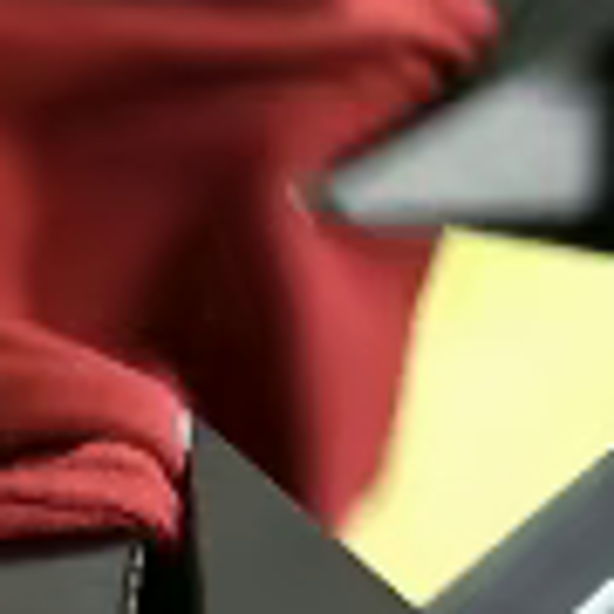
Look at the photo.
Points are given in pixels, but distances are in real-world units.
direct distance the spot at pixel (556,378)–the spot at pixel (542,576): 2.9 inches
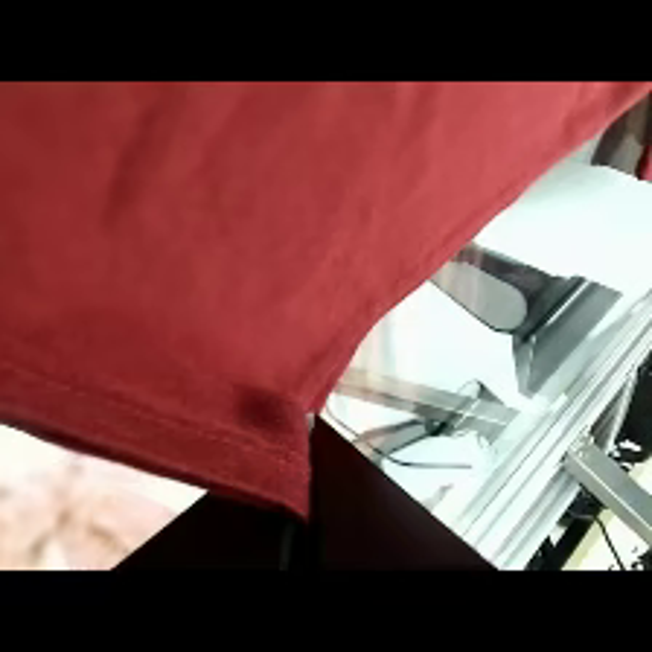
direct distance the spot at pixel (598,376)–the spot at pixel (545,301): 6.3 inches
